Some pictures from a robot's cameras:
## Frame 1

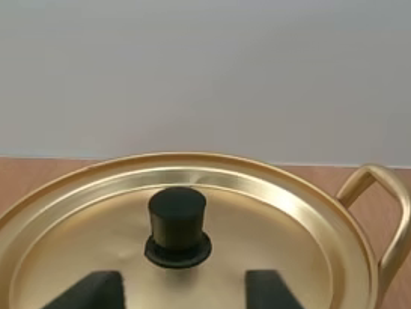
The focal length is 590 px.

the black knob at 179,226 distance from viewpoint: 9.0 in
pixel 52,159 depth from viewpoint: 18.0 in
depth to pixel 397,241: 9.4 in
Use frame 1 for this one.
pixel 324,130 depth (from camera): 17.1 in
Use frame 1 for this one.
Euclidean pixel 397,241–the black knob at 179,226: 3.6 in
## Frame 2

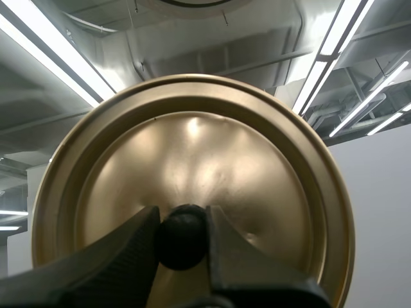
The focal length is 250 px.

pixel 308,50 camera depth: 86.5 in
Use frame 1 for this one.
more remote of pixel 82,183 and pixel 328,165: Pixel 328,165
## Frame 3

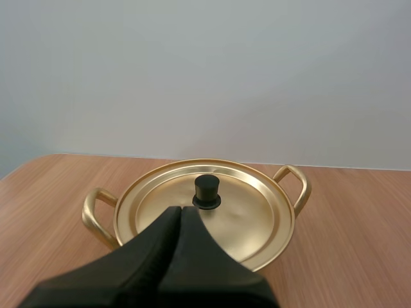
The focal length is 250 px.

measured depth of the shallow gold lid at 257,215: 9.2 in
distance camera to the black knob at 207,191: 8.8 in
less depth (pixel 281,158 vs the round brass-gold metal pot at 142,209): The round brass-gold metal pot at 142,209
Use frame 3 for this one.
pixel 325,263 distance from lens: 10.5 in
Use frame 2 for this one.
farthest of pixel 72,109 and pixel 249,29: Pixel 72,109
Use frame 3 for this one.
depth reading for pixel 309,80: 14.5 in
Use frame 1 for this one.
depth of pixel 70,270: 9.4 in
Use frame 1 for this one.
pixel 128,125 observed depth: 17.5 in
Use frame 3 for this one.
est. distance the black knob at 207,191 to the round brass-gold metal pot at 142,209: 2.7 in
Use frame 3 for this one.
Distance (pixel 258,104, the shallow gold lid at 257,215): 8.3 in
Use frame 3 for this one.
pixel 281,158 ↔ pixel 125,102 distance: 11.1 in
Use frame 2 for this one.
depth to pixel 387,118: 170.1 in
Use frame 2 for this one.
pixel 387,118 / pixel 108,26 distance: 181.2 in
